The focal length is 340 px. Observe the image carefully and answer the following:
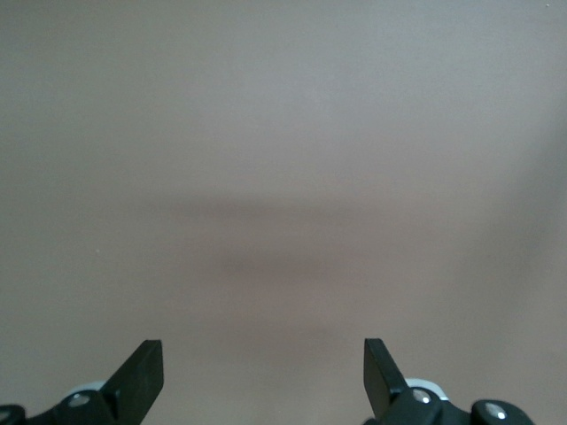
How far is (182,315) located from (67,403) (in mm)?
509

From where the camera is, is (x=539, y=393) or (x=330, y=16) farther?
(x=539, y=393)

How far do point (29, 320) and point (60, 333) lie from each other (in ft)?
0.183

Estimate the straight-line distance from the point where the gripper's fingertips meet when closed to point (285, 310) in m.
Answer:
0.432

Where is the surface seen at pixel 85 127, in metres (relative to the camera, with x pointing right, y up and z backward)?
(-0.303, 0.135, -0.514)

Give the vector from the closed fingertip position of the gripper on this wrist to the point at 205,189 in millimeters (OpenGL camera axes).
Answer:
(-115, 104, -373)

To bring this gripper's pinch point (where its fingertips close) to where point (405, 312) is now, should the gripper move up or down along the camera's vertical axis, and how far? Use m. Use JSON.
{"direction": "down", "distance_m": 0.104}

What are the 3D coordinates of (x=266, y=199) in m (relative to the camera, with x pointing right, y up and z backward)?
(-0.031, 0.026, -0.541)

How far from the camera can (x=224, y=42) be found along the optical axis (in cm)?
48.8

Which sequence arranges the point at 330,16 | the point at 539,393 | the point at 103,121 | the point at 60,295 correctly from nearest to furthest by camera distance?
1. the point at 330,16
2. the point at 103,121
3. the point at 60,295
4. the point at 539,393

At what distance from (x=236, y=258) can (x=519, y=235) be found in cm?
46.4

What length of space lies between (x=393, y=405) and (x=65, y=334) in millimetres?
661

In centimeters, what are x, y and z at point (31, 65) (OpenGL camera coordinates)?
(-36.9, 22.0, -49.4)

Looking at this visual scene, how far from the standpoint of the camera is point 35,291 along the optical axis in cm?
57.5

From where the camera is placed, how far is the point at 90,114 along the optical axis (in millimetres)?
510

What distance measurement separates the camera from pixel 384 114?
1.681 ft

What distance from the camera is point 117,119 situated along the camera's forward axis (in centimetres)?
51.2

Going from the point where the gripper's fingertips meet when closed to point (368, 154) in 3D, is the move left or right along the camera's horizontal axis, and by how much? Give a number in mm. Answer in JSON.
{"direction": "right", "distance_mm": 137}

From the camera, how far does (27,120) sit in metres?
0.512

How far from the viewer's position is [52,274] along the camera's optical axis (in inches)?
22.35

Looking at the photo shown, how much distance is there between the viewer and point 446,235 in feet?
1.825

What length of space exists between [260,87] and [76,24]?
273mm

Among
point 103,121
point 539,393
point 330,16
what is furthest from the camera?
point 539,393

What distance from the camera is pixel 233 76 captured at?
499 mm

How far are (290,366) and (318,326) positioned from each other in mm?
93

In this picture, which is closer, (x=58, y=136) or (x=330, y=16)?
(x=330, y=16)

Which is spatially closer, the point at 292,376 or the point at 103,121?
the point at 103,121
